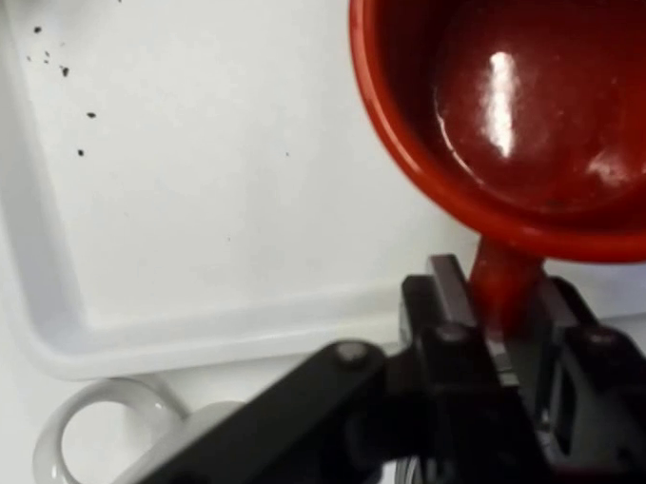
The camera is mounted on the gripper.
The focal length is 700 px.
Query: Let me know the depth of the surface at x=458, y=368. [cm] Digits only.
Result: 11.8
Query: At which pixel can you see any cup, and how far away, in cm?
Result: x=622, y=87, 16.8 centimetres
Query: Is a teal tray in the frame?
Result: nope
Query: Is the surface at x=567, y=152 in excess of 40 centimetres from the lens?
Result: nope
